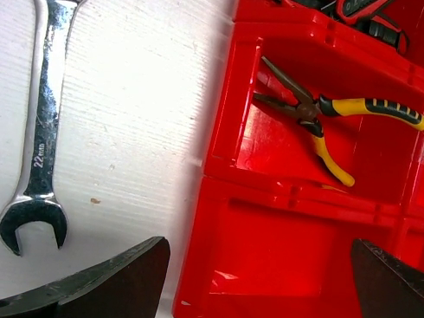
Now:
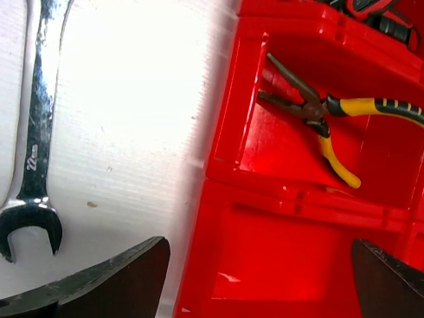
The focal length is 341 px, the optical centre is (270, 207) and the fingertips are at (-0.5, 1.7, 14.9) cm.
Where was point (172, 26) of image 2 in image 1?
[172, 31]
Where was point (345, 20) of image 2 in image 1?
[335, 24]
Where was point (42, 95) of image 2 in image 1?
[49, 96]
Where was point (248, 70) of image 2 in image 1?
[244, 72]
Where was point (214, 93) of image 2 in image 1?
[211, 94]
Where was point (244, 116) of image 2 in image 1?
[240, 116]
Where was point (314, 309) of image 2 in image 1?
[310, 303]
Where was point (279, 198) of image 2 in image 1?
[274, 193]
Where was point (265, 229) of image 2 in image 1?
[261, 226]
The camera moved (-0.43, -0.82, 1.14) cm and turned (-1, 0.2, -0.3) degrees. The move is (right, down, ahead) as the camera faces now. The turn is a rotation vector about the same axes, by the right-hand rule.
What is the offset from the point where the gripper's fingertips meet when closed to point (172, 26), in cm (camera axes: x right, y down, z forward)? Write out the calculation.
Match in image 1: (172, 31)
Lens distortion: small
Without the rotation = (172, 31) rotated by (1, -0.2, 0.3) degrees = (171, 23)
Parallax in y = 23 − 26 = -3 px, too small to triangulate
Depth by eye ≈ 25.2 cm
Right of the camera = (x − centre x) × depth / focal length = (172 − 270) × 25.2 / 341 = -7.2 cm
Down from the camera = (y − centre y) × depth / focal length = (26 − 207) × 25.2 / 341 = -13.4 cm
Offset = (right, down, depth) − fingertips = (-7.2, -13.4, 25.2) − (-0.5, 1.7, 14.9) = (-6.7, -15.1, 10.3) cm
Between the fingers? no
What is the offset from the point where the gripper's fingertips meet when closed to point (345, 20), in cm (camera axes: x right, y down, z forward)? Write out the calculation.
Match in image 1: (335, 24)
Lens distortion: small
Without the rotation = (335, 24) rotated by (1, -0.2, 0.3) degrees = (335, 17)
Parallax in x = 335 − 345 = -10 px
Pixels from centre = 335 − 270 = 65 px
Depth = (focal length × move right − pixels from centre × move ahead) / parallax = (341 × (-0.43) − 65 × 1.14) / (-10) = (-146.63 − 74.1) / (-10) = -220.73 / (-10) = 22.1 cm
Right of the camera ≈ 4.9 cm
Down from the camera ≈ -12.3 cm
Offset = (right, down, depth) − fingertips = (4.9, -12.3, 22.1) − (-0.5, 1.7, 14.9) = (5.4, -14.0, 7.2) cm
Between the fingers? no
